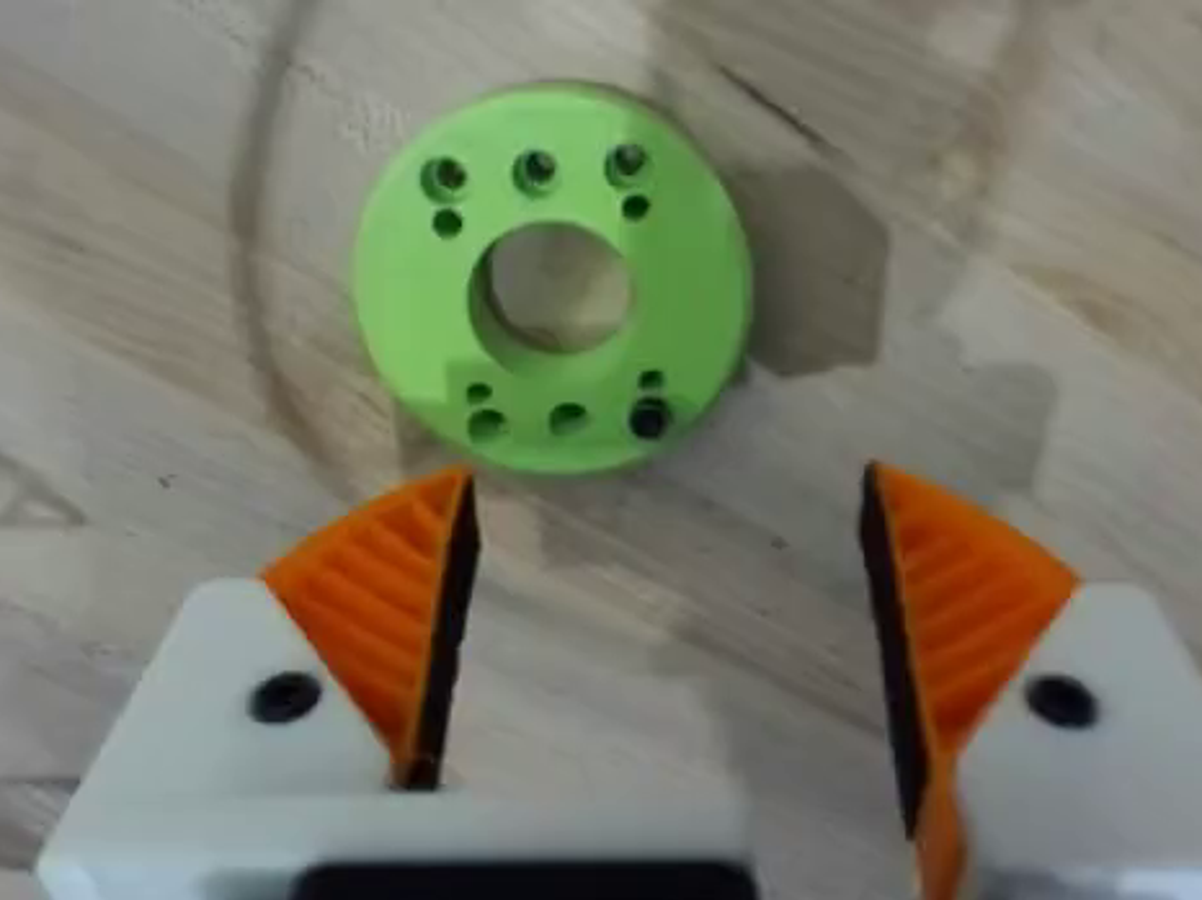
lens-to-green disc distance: 191 mm.
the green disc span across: 86 mm.
